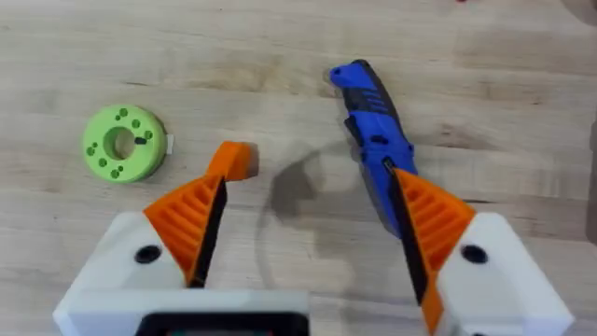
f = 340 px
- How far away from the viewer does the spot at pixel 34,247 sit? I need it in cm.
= 40.4
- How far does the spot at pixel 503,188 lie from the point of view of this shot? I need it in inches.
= 15.0
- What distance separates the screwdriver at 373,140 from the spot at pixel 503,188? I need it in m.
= 0.161
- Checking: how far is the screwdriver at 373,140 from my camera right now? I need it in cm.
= 35.2
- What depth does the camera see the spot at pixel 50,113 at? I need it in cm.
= 40.6
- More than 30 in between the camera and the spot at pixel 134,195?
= no
